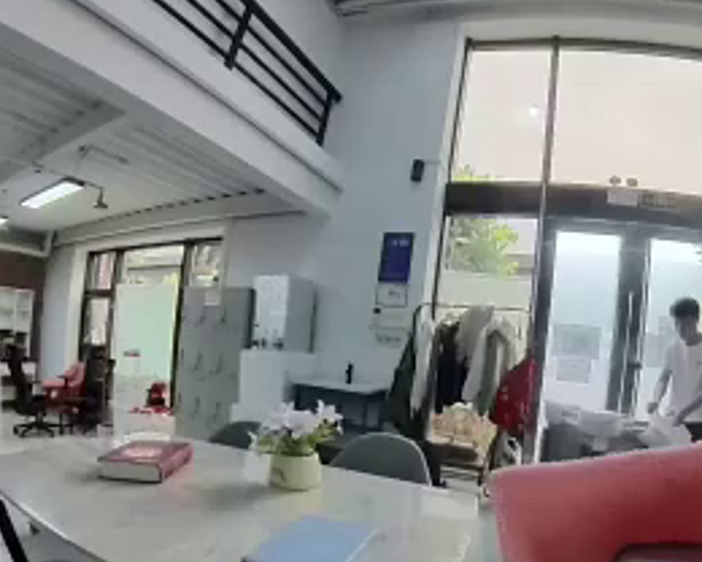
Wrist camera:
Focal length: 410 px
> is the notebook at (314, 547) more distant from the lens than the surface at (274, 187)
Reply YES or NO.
NO
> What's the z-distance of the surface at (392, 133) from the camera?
approximately 409.3 centimeters
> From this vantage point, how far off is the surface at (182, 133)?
approximately 283.3 centimeters
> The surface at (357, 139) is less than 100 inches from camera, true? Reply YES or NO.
NO
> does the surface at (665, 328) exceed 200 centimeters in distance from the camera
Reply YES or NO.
YES
